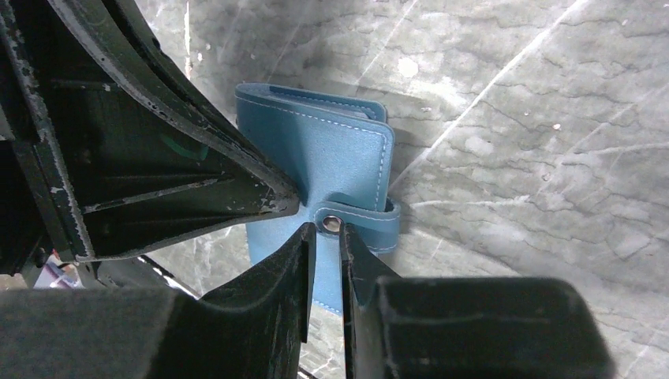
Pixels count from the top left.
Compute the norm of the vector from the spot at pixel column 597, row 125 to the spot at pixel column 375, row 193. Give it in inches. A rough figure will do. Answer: roughly 3 inches
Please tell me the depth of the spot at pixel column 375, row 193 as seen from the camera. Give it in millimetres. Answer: 137 millimetres from the camera.
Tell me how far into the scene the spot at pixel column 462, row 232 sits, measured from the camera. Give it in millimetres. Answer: The depth is 146 millimetres.
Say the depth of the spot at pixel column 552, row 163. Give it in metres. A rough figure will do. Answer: Roughly 0.12 metres from the viewpoint.
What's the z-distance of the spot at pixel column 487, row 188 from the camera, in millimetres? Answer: Roughly 133 millimetres from the viewpoint.
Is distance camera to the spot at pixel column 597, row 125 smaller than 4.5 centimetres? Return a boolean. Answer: false
